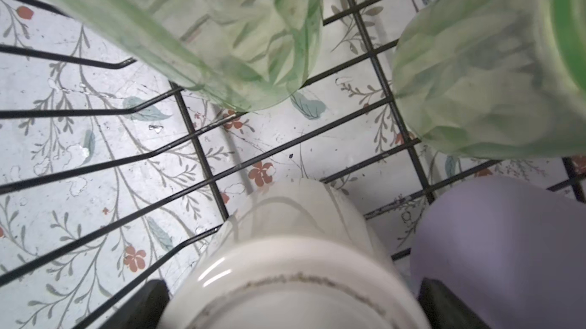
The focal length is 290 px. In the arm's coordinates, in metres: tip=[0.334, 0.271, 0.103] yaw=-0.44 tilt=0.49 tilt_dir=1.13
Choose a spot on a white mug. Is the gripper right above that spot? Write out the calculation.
White mug: pixel (273, 324)
Spot straight below the gripper: (291, 296)
Offset right in the picture ≈ -0.004 m
Offset up in the picture ≈ 0.009 m (measured parallel to the ground, though from here the point appears below the landing spot)
Picture right, in the arm's axes = (cos(yaw), sin(yaw)) = (cos(-0.44), sin(-0.44)) = (0.905, -0.426)
Picture up, in the arm's axes = (-sin(yaw), cos(yaw)) = (0.426, 0.905)
Move = offset right * picture right + offset up * picture up = -0.004 * (0.905, -0.426) + 0.009 * (0.426, 0.905) = (0.000, 0.010) m
Target = tip + move = (0.334, 0.271) + (0.000, 0.010) = (0.334, 0.281) m
Length of the move = sqrt(0.000^2 + 0.010^2) = 0.010 m
Lined up (within 0.02 m)? 0.010 < 0.02, so yes
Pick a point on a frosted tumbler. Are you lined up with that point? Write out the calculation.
Frosted tumbler: pixel (550, 60)
Spot straight below the gripper: (291, 296)
Offset right in the picture ≈ 0.066 m
Offset up in the picture ≈ 0.068 m
Picture right, in the arm's axes = (cos(yaw), sin(yaw)) = (cos(-0.44), sin(-0.44)) = (0.905, -0.426)
Picture up, in the arm's axes = (-sin(yaw), cos(yaw)) = (0.426, 0.905)
Move = offset right * picture right + offset up * picture up = 0.066 * (0.905, -0.426) + 0.068 * (0.426, 0.905) = (0.089, 0.033) m
Target = tip + move = (0.334, 0.271) + (0.089, 0.033) = (0.423, 0.304) m
Length of the move = sqrt(0.089^2 + 0.033^2) = 0.095 m
Lined up (within 0.02 m)? 0.095 >= 0.02, so no
